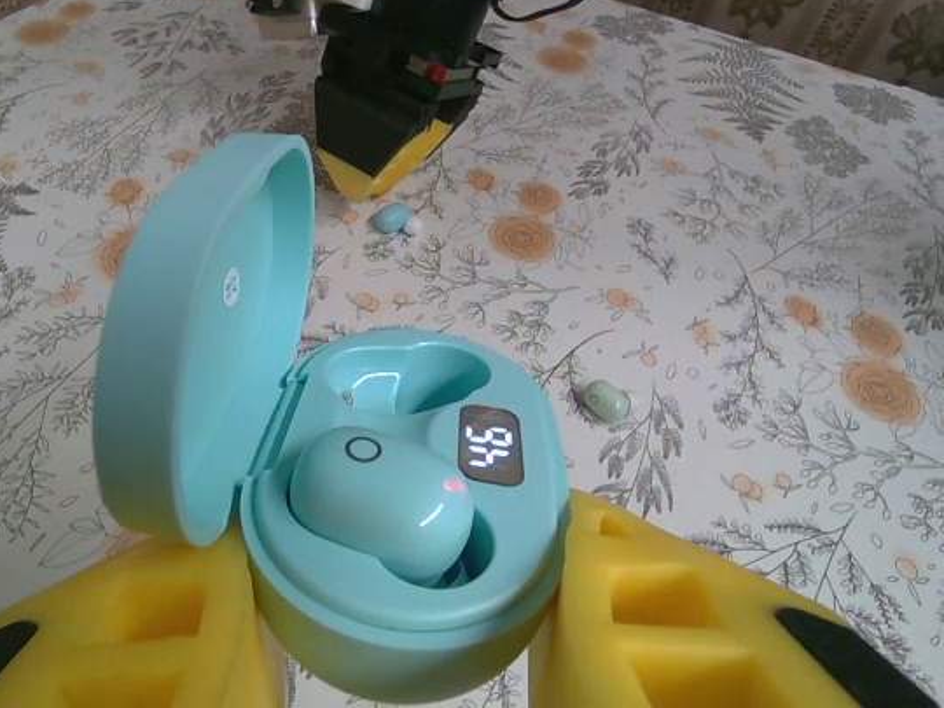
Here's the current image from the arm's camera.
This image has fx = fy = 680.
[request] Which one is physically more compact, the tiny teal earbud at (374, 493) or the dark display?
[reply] dark display
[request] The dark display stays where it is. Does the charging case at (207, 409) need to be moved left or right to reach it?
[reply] right
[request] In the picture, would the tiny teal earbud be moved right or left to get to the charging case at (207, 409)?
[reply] left
